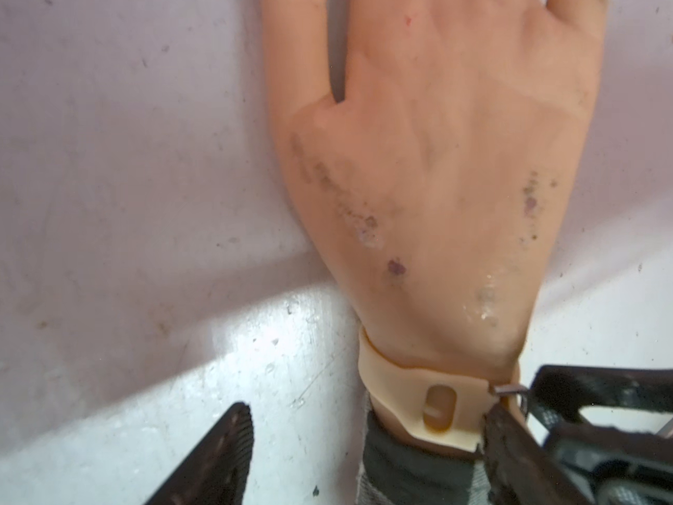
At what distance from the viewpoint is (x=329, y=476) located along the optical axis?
15.2 cm

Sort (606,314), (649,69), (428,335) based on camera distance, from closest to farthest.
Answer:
(428,335) < (649,69) < (606,314)

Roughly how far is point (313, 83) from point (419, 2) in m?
0.034

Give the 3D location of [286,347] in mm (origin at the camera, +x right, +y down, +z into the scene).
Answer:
(-17, 30, 126)

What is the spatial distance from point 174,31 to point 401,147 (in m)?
0.062

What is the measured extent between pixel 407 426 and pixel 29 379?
106mm

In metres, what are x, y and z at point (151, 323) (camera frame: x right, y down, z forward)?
(-0.052, 0.018, 0.105)

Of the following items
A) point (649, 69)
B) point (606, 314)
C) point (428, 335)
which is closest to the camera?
point (428, 335)

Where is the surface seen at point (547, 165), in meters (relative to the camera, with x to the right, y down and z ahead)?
(0.057, -0.022, 0.089)

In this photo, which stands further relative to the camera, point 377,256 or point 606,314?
point 606,314

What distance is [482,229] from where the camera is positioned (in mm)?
93

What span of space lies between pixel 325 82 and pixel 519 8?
5.5cm

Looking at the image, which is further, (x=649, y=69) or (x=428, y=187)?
(x=649, y=69)

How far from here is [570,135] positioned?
8.9cm

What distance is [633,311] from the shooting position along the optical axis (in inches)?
9.31

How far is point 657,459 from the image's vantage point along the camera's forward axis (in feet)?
0.269

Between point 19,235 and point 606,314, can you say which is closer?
point 19,235

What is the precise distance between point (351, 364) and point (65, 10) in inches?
5.05

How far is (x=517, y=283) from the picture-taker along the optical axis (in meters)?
0.098

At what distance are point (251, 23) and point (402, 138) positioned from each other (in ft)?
0.159

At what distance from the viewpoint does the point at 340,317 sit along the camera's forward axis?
0.133 m

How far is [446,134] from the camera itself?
8.8 centimetres

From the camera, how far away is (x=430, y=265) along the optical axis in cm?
9.7
